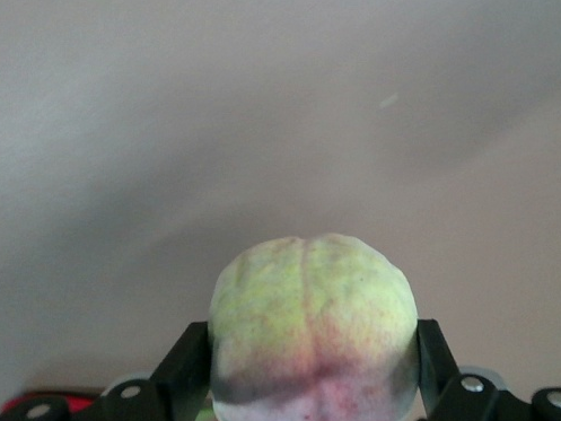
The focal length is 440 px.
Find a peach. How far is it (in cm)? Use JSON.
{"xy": [313, 317], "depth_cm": 12.3}
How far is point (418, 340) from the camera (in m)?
0.15
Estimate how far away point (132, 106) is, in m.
0.28
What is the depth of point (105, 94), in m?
0.28
